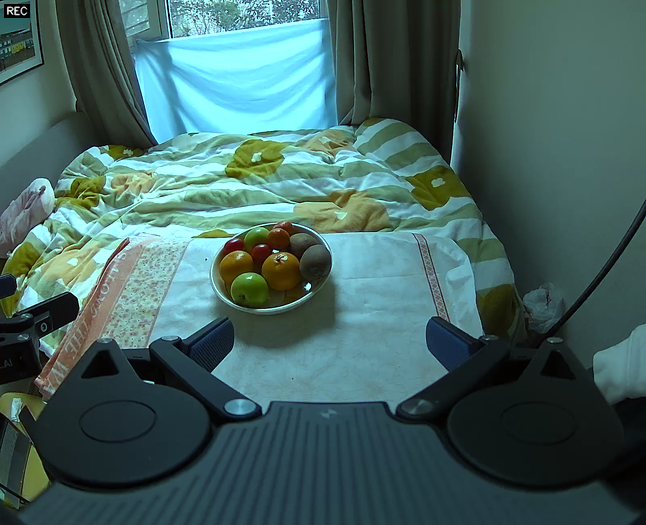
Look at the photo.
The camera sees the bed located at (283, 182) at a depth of 40.4 inches.
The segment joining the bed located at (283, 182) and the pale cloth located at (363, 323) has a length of 28.3 inches.
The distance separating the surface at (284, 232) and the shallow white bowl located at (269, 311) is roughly 5.5 inches.
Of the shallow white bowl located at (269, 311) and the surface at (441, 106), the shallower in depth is the shallow white bowl located at (269, 311).
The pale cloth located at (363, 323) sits 16.8 inches from the camera.
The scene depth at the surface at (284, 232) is 19.3 inches.
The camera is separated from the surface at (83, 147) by 48.5 inches.
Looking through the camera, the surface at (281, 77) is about 56.9 inches away.
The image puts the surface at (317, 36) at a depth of 50.6 inches.
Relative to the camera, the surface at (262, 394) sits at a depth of 13.7 inches.
